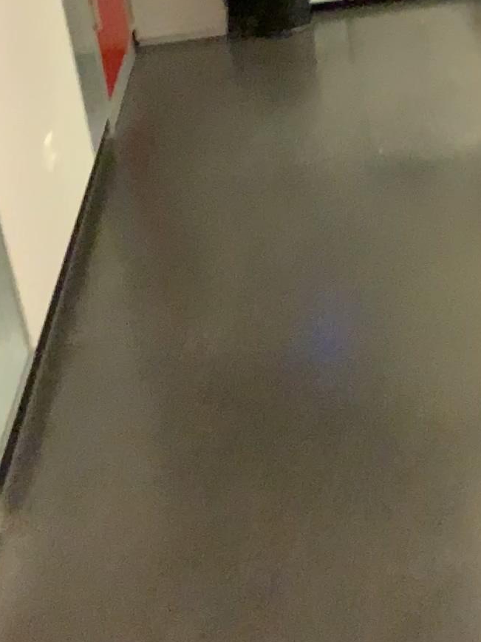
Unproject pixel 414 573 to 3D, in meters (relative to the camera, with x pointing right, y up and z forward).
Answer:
(0.30, -0.43, 2.05)

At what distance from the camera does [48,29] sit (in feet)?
11.1

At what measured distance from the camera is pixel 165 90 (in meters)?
4.61

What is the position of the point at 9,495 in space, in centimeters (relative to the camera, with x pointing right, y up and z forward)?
(-47, -35, 241)

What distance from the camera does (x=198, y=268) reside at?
3201 millimetres

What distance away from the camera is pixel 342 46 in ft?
16.1

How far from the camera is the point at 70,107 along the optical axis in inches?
143

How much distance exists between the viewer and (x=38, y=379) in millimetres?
2696

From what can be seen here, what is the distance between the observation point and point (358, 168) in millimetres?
3684

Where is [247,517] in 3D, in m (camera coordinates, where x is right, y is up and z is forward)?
(0.01, -0.37, 2.24)

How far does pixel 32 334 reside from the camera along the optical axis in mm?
2728

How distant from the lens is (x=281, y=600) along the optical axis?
2.03 meters

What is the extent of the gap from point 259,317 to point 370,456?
655 mm

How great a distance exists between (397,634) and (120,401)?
97 centimetres
